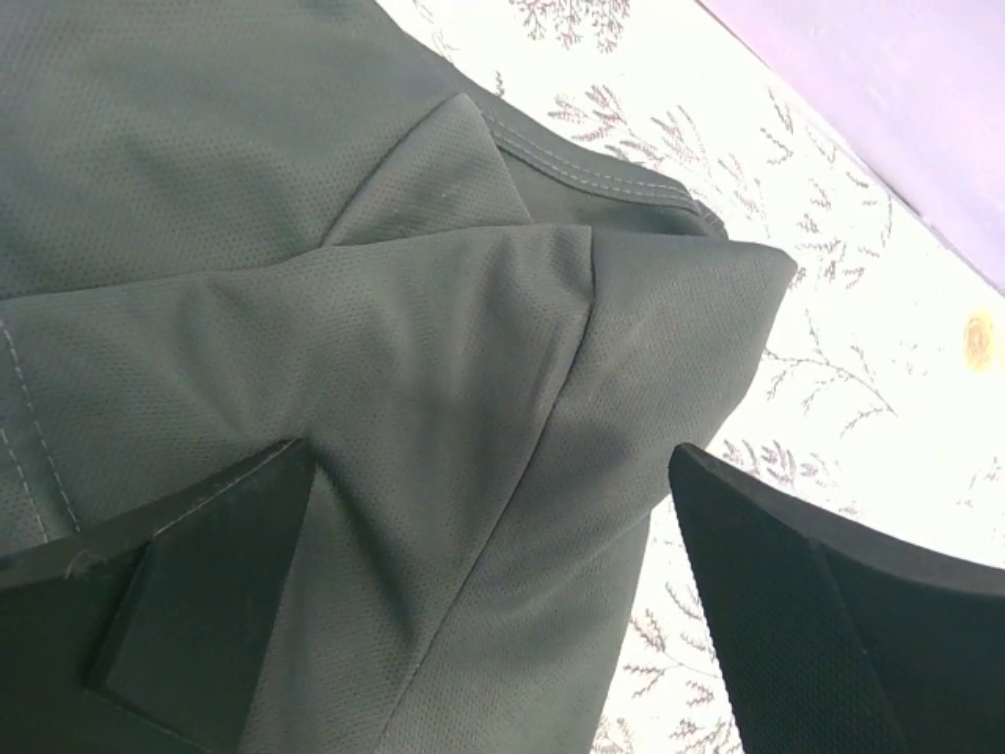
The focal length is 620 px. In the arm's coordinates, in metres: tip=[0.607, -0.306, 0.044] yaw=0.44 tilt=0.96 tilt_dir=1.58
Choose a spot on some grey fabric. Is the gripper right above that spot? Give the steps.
Grey fabric: pixel (274, 234)
Spot straight below the gripper: (464, 451)
Gap right in the picture ~ -0.045 m
Gap up in the picture ~ 0.051 m
Picture right, in the arm's axes = (cos(yaw), sin(yaw)) = (cos(0.44), sin(0.44)) = (0.905, 0.426)
Picture up, in the arm's axes = (-sin(yaw), cos(yaw)) = (-0.426, 0.905)
Move = gap right * picture right + gap up * picture up = -0.045 * (0.905, 0.426) + 0.051 * (-0.426, 0.905) = (-0.062, 0.027) m
Target = tip + move = (0.607, -0.306) + (-0.062, 0.027) = (0.545, -0.279) m
Length of the move = sqrt((-0.062)**2 + 0.027**2) = 0.068 m
Lined up (within 0.02 m)? 0.068 >= 0.02, so no
